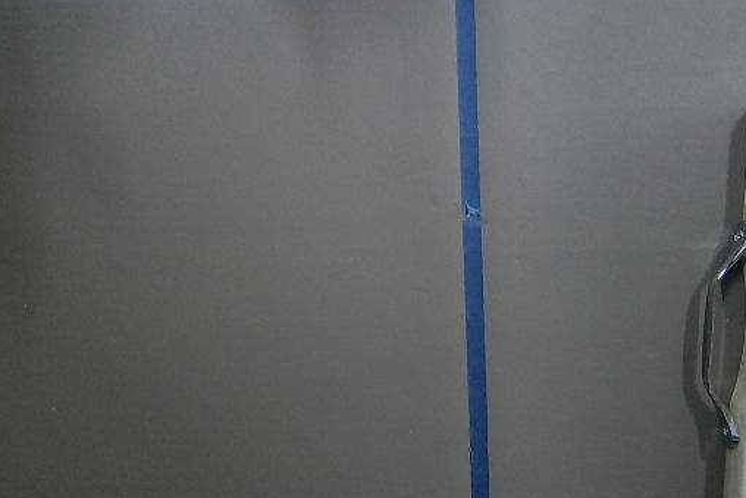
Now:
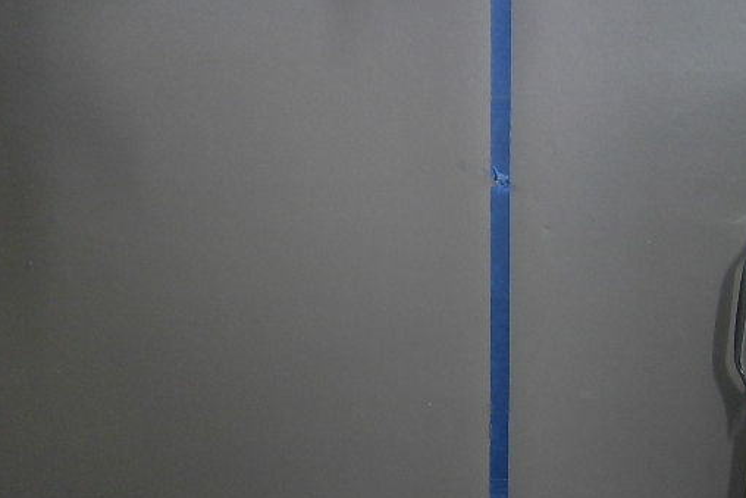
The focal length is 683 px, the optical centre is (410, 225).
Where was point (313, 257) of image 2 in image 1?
[295, 293]
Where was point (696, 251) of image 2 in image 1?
[662, 277]
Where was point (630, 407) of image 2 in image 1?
[605, 429]
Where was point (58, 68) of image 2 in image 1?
[48, 120]
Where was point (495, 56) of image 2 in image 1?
[463, 97]
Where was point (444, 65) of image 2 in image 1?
[414, 106]
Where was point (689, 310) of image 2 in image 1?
[657, 333]
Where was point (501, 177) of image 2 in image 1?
[472, 210]
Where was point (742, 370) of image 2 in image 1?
[710, 391]
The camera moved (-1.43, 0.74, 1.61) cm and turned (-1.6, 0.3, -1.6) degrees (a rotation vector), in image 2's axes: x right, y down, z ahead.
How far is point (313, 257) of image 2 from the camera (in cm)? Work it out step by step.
Same point in image 1: (295, 293)
Lens distortion: small
Corrected for the turn = (295, 293) rotated by (1.6, -0.3, 1.6) degrees = (290, 271)
Shift in x = 290 - 313 = -23 px
Pixels from centre = 290 - 410 = -120 px
Depth = (focal length × move right - pixels from centre × move ahead) / shift = (683 × (-1.43) - (-120) × 1.61) / (-23) = (-976.69 - (-193.2)) / (-23) = -783.49 / (-23) = 34.1 cm
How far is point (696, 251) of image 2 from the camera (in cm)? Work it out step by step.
Same point in image 1: (662, 277)
Lens distortion: small
Corrected for the turn = (662, 277) rotated by (1.6, -0.3, 1.6) degrees = (656, 265)
Shift in x = 656 - 696 = -40 px
Pixels from centre = 656 - 410 = 246 px
Depth = (focal length × move right - pixels from centre × move ahead) / shift = (683 × (-1.43) - 246 × 1.61) / (-40) = (-976.69 - 396.06) / (-40) = -1372.75 / (-40) = 34.3 cm
